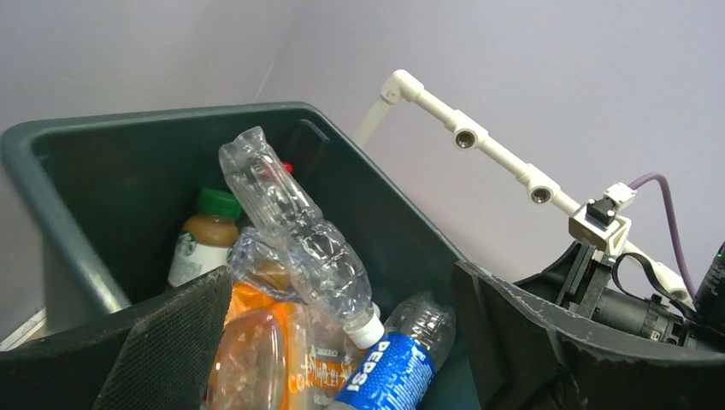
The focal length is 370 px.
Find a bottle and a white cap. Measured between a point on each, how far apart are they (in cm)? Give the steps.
Bottle: at (388, 382), depth ≈ 28.6 cm
White cap: at (366, 336), depth ≈ 32.5 cm
Gap across the image ≈ 2.8 cm
Depth gap = 32.5 - 28.6 = 3.9 cm
Straight-line distance = √(gap across the image² + depth gap²) = √(2.8² + 3.9²) = 4.8 cm
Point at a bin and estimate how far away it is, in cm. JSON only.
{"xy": [109, 172], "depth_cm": 25.3}
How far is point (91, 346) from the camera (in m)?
0.07
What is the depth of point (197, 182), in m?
0.33
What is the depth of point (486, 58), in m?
0.71
